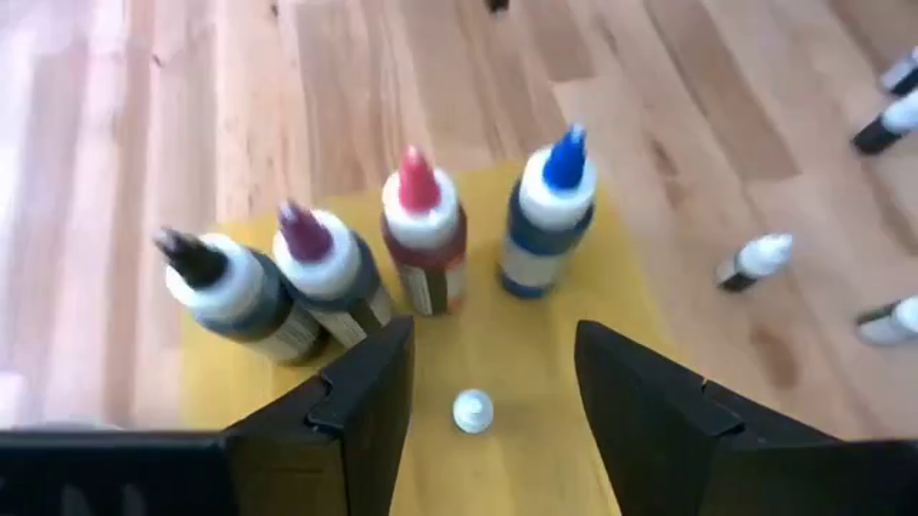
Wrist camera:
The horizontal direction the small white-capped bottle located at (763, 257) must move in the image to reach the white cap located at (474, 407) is left.
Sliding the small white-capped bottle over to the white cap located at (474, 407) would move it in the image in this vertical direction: down.
